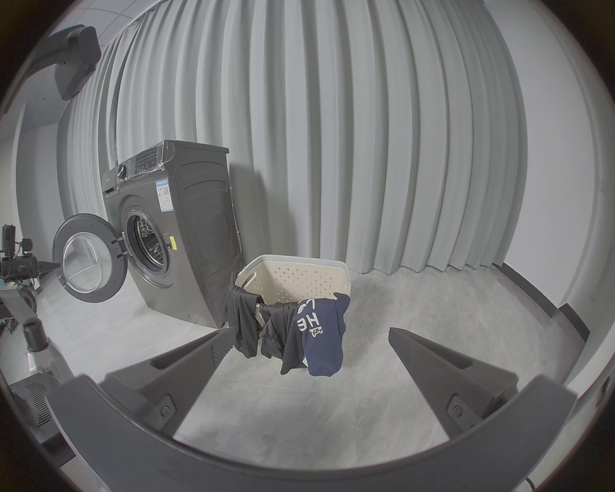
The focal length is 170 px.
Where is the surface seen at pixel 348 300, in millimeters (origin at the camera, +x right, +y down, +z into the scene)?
(104, 142, 416)

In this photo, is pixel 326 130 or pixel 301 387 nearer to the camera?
pixel 301 387

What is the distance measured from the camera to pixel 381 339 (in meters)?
0.654

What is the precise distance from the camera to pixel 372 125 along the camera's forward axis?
746 millimetres

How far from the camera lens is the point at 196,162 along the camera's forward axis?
53.1cm

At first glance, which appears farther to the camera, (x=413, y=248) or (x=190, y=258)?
(x=413, y=248)

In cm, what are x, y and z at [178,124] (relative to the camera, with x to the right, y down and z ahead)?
(-85.0, -79.9, 76.9)

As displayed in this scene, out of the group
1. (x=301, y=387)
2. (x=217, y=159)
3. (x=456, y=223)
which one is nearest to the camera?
(x=301, y=387)

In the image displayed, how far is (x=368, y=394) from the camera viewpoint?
1.459 feet

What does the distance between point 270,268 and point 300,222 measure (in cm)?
42.0

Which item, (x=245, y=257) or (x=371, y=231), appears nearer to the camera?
(x=371, y=231)

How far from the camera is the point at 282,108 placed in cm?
78.7

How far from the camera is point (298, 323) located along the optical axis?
15.82 inches

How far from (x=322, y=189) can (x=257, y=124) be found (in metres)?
0.546

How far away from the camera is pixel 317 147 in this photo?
85.8 cm

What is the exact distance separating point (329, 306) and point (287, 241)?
2.541 ft

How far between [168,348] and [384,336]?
40.39 inches

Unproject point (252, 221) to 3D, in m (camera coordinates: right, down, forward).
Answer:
(-0.367, -0.159, 1.068)

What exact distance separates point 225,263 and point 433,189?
4.138 ft

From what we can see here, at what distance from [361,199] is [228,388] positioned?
1.119 metres

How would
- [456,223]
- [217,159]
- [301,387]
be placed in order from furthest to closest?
1. [456,223]
2. [217,159]
3. [301,387]

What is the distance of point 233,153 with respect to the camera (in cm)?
85.1

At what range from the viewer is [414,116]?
0.689 metres
